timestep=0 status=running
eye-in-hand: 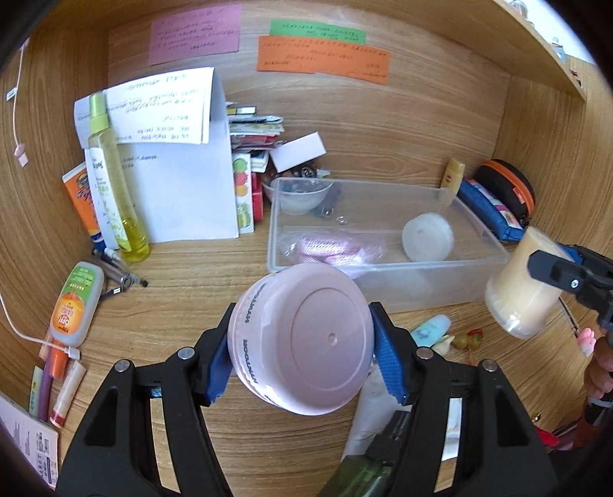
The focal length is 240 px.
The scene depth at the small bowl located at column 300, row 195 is 304mm.
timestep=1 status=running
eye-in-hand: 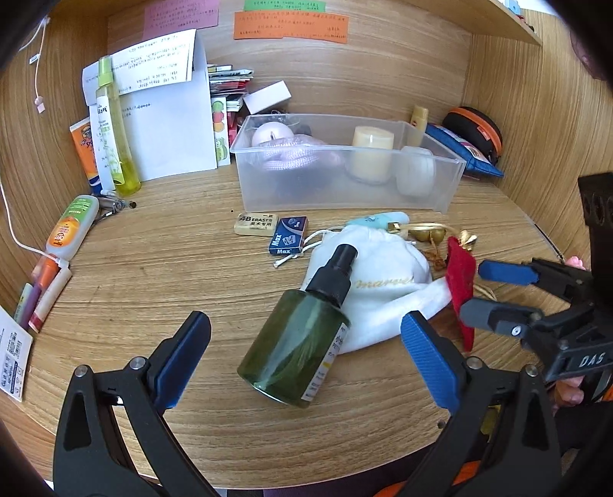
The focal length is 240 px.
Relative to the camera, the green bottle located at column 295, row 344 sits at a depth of 99mm.
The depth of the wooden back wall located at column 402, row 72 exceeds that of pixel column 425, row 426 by 270mm.
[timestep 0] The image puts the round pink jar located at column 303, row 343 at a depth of 75mm.
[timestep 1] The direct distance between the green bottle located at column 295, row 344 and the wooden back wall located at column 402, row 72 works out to 538mm.
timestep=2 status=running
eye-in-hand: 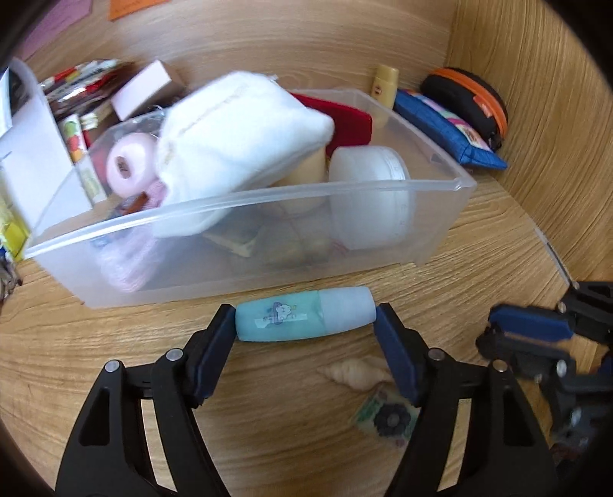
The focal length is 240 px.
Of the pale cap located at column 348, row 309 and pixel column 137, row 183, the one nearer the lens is the pale cap located at column 348, row 309.
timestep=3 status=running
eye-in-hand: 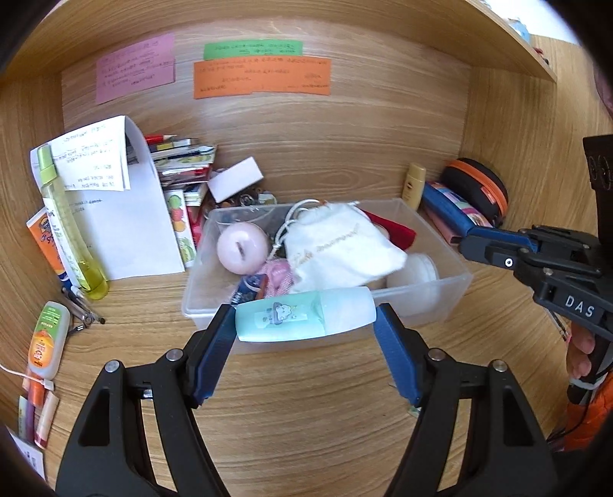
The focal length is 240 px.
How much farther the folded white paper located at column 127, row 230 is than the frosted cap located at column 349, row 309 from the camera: 120mm.
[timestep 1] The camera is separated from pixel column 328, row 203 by 252mm.
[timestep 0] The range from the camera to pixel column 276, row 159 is 303mm.
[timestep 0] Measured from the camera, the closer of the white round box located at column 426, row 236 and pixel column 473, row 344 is pixel column 473, row 344.
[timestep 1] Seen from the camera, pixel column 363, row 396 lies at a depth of 118mm.
